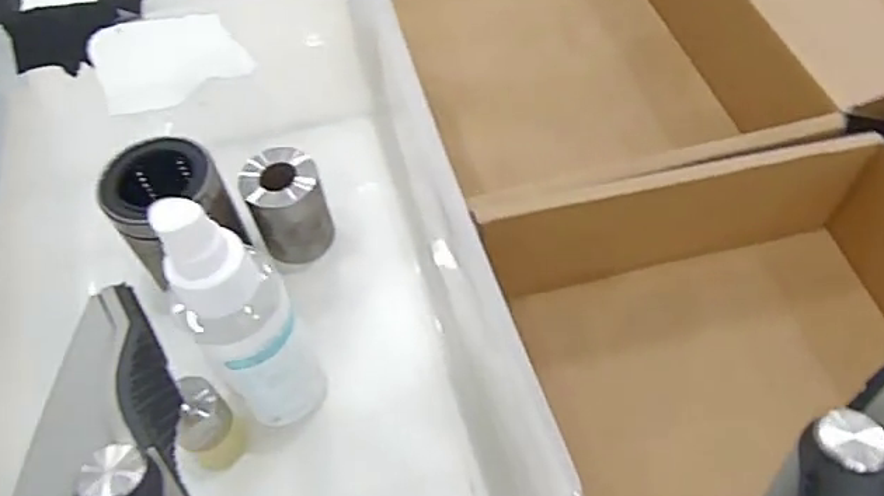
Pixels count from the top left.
What is the maximum extent of the grey metal cylinder in mm?

62 millimeters.

Do you know how wide the grey metal cylinder is in mm?

36 millimeters.

Give the depth of the small spray bottle relative to the camera. In mm, please.

240 millimeters.

The grey metal cylinder — depth in mm?

321 millimeters.

